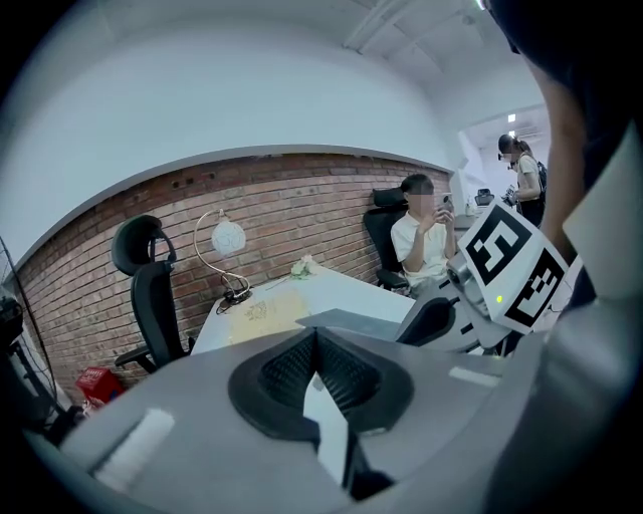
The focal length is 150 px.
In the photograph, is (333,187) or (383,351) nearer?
(383,351)

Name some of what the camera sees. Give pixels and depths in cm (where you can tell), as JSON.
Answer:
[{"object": "notebook", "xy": [364, 322], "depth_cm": 33.7}, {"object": "black chair", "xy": [150, 292]}, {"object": "desk lamp", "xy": [226, 242], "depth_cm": 51.4}]

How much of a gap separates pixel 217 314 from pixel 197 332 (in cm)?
33.7

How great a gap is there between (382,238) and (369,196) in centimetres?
34.9

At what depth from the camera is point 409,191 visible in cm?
81.9

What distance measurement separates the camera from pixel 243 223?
0.73 metres

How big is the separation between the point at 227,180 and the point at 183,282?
1.881 ft

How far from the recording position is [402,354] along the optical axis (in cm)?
6.0

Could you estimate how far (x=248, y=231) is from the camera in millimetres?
748

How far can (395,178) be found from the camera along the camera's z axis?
1214 millimetres

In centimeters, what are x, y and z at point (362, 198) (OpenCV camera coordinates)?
(33.9, -41.4, 105.2)

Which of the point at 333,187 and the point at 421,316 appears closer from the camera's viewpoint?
the point at 421,316

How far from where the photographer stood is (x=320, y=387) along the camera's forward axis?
0.20 metres

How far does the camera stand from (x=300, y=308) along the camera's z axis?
0.38 meters

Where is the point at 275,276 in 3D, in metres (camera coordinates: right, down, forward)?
(-0.225, 0.124, 0.824)

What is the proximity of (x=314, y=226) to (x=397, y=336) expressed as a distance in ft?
2.62

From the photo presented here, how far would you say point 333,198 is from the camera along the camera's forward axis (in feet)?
3.11

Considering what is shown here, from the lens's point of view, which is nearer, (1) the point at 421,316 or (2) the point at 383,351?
(2) the point at 383,351
